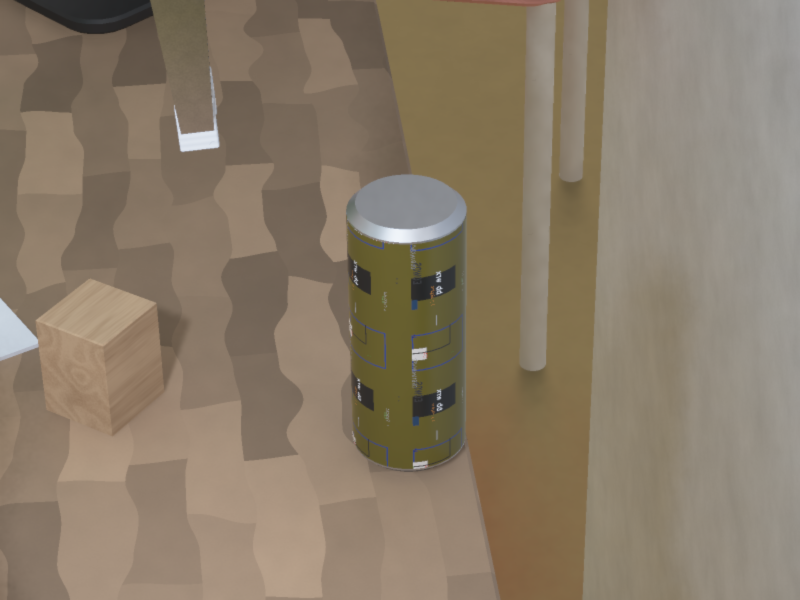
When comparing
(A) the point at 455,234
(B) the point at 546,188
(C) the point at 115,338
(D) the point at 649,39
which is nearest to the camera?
(A) the point at 455,234

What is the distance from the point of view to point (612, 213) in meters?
1.86

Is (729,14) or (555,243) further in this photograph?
(555,243)

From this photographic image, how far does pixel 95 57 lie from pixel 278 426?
385 millimetres

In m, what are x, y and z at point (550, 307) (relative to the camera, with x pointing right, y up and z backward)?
(0.165, -0.008, -2.574)

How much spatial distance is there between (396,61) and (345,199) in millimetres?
1767

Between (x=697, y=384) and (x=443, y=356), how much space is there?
55.6 centimetres

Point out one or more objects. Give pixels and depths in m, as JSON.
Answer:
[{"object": "can", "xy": [407, 321], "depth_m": 1.035}]

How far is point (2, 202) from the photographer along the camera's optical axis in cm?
128.4

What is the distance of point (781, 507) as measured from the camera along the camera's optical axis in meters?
1.36

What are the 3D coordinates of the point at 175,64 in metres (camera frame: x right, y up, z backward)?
(-0.083, 0.087, -0.868)

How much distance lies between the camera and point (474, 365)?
8.164 feet

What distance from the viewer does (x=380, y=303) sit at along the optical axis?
103.3 centimetres

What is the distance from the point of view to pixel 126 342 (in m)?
1.10

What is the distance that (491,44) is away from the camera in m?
3.07

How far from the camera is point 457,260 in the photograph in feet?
3.38

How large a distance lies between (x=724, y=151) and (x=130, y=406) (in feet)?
1.59

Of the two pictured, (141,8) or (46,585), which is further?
(141,8)
